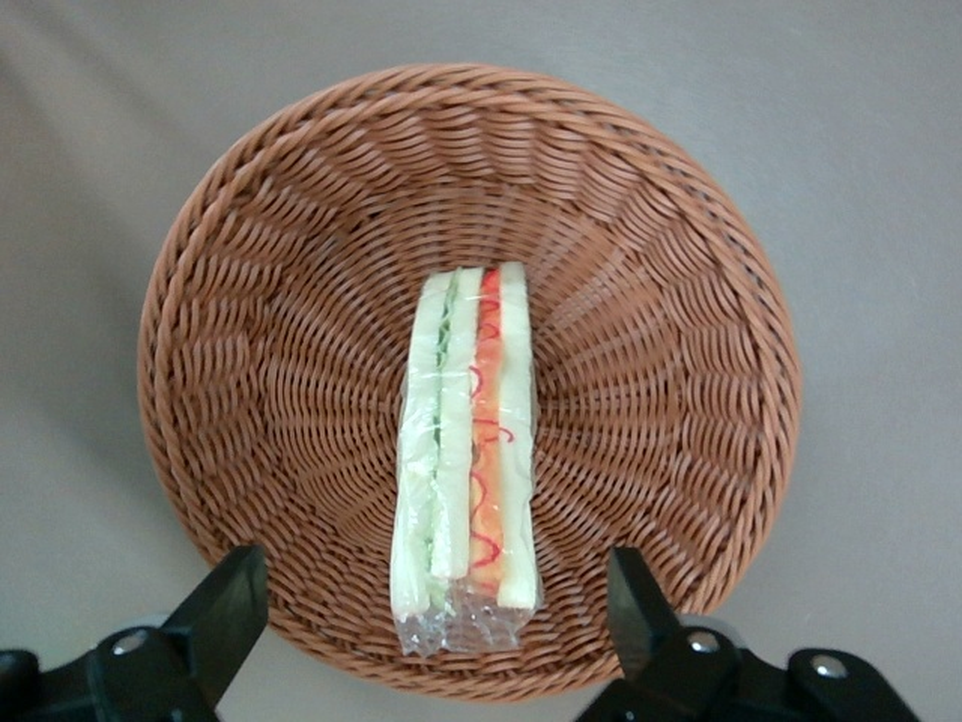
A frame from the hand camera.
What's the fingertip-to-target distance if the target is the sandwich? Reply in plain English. Something like 0.051 m.
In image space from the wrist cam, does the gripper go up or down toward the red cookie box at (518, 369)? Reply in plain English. This photo doesn't show any red cookie box.
